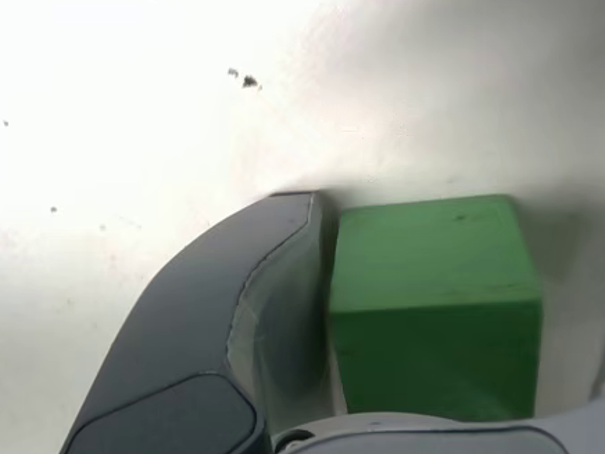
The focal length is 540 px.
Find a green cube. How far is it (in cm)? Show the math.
Position in the image: (435, 281)
Edges: (330, 308), (541, 308)
Size in pixels = 541 - 330 = 211 px
Real size ≈ 3.9 cm
Depth = focal length * real size / size in pixels = 540 * 3.9 / 211 = 10.0 cm
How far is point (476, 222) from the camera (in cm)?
12.0
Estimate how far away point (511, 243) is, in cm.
11.1
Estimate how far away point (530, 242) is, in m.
0.136
